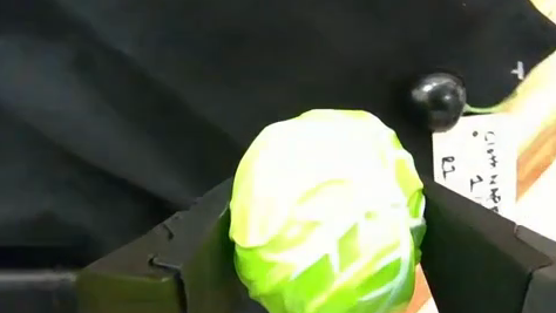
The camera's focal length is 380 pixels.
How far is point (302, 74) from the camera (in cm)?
14.5
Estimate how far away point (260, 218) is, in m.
0.072
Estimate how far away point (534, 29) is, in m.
0.149
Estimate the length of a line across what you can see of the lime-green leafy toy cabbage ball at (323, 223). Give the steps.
Real span ~ 4.4 cm
Edge pixels: (231, 223), (424, 223)
Span in pixels = 424 - 231 = 193 px
